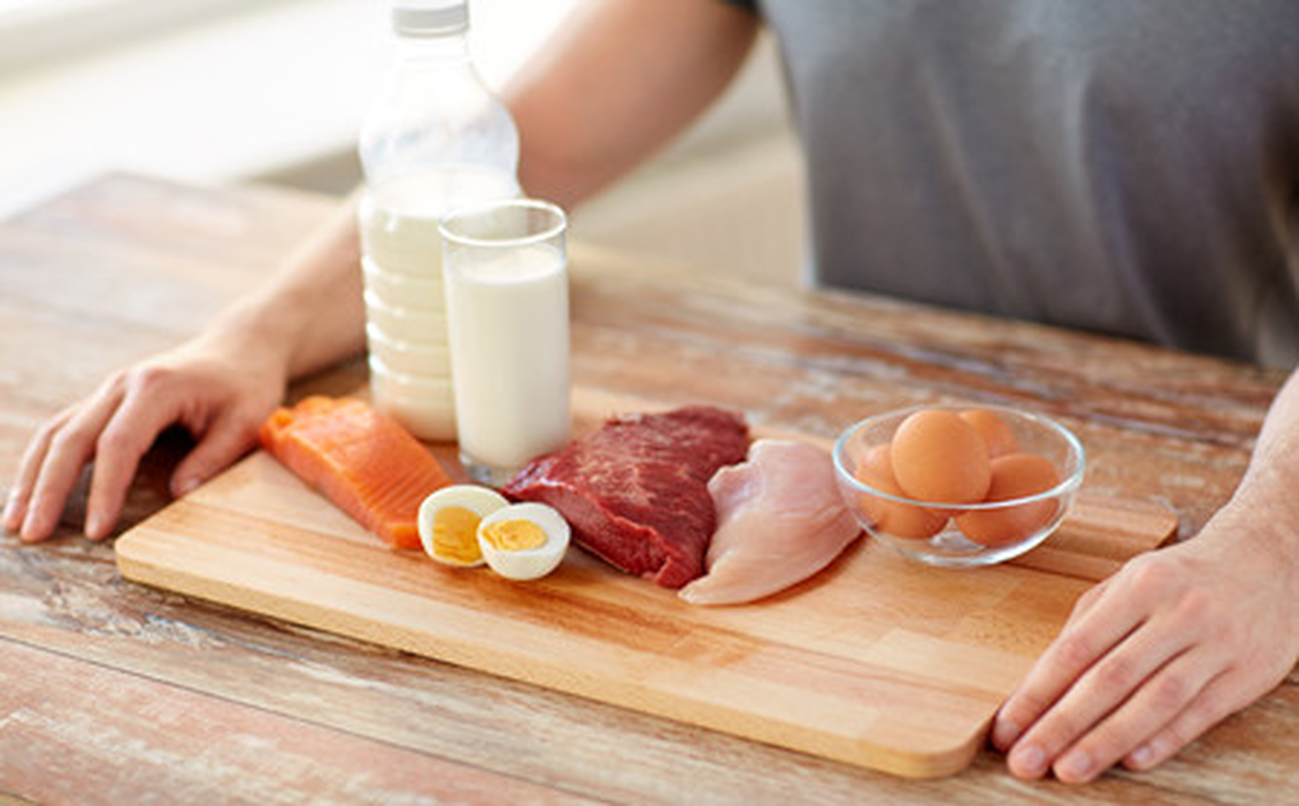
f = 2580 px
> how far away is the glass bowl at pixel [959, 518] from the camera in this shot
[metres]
1.22
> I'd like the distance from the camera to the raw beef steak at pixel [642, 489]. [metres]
1.25
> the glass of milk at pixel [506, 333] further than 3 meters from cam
No.
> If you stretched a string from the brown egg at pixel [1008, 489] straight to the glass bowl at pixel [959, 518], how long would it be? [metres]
0.03
